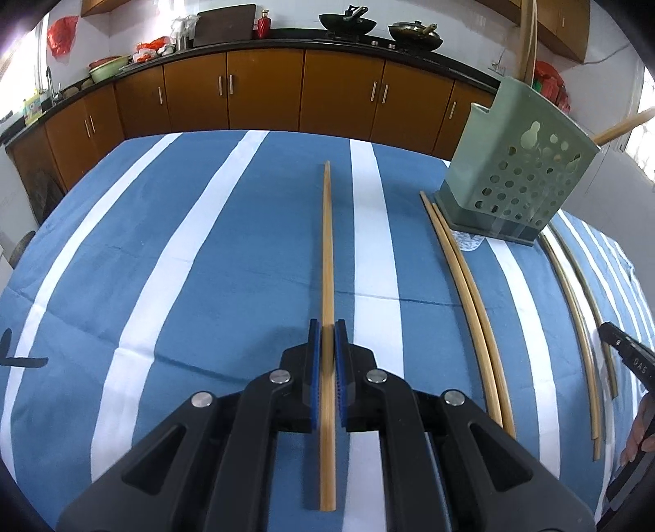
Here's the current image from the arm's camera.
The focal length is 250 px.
> Which object, the spot at (x=467, y=361) or the spot at (x=281, y=169), has more distance to the camera?
[A] the spot at (x=281, y=169)
[B] the spot at (x=467, y=361)
A
> Can you tell if the spot at (x=206, y=339) is closer to the camera than the spot at (x=349, y=317)?
[A] No
[B] Yes
B
> camera to the spot at (x=245, y=116) distance pls
[A] 1082 mm
[B] 2286 mm
[C] 512 mm
A
> How far does the camera sit from the spot at (x=435, y=273)?
[A] 81 mm
[B] 166 mm
B
> What's the range from the camera to the spot at (x=236, y=64)?
[A] 574 mm
[B] 847 mm
B
> how far away is the spot at (x=206, y=339) from the spot at (x=467, y=361)
[A] 239 mm
[B] 148 mm
[C] 388 mm
B
> In the actual world, the spot at (x=236, y=64) is how far from the spot at (x=349, y=317)?
[A] 1299 mm
[B] 2585 mm
A
